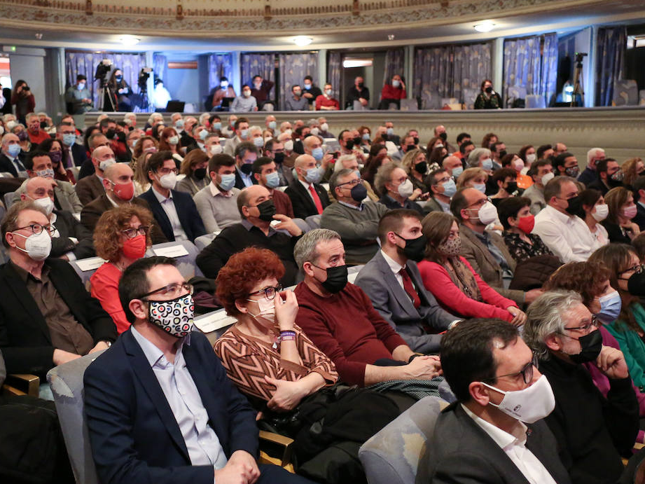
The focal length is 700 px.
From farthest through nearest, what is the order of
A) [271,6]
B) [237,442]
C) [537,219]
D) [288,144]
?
[271,6] → [288,144] → [537,219] → [237,442]

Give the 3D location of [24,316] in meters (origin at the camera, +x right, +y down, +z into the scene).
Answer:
(-1.30, 0.32, 2.98)

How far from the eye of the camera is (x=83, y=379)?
6.88 feet

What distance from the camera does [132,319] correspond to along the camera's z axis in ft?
7.71

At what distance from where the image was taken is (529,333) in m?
2.60

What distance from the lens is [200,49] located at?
17.3 metres

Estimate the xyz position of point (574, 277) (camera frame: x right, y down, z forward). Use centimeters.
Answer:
(114, 16, 325)

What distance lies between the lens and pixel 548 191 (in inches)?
208

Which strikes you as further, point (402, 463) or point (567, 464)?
point (567, 464)

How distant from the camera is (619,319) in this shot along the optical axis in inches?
135

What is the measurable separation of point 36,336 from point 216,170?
2712 millimetres

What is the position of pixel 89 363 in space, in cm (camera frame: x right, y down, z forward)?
(-75, 39, 222)

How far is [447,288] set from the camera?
148 inches

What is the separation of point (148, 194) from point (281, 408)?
9.94ft

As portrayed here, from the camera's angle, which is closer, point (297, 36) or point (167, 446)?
point (167, 446)

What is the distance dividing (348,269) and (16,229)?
174 cm

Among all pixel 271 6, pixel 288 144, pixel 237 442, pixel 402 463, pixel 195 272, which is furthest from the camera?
pixel 271 6

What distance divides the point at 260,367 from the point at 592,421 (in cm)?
118

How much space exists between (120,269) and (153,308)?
138 centimetres

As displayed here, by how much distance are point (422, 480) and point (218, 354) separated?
106 centimetres

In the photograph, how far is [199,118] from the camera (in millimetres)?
13500

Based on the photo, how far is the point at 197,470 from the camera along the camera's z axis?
6.65 feet

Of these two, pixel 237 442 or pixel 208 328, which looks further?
pixel 208 328
